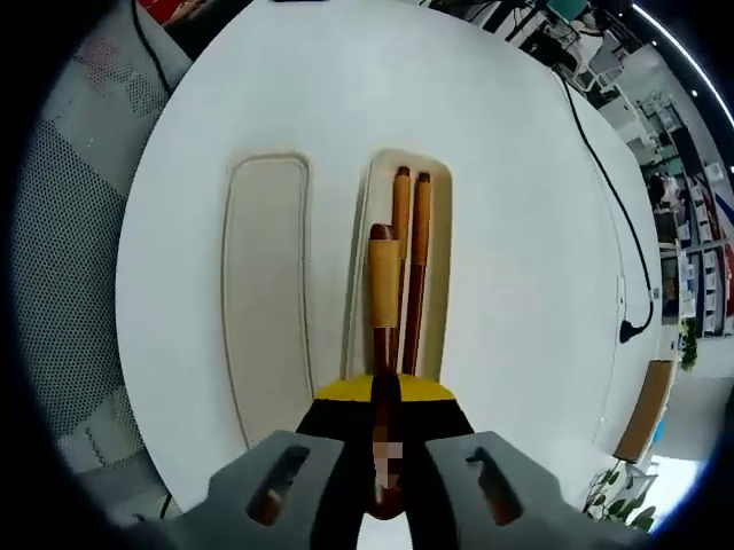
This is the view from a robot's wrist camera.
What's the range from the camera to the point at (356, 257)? Roughly 13.9 cm from the viewpoint.
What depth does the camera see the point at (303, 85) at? Close to 14.7 cm.
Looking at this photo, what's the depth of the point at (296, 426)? Maybe 11.9 cm.
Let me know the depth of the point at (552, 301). The depth is 18.0 cm.
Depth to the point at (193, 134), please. Estimated at 12.2 cm.
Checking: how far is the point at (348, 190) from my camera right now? The camera is 14.5 cm from the point at (348, 190).
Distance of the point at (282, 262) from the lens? It's about 13.0 cm away.
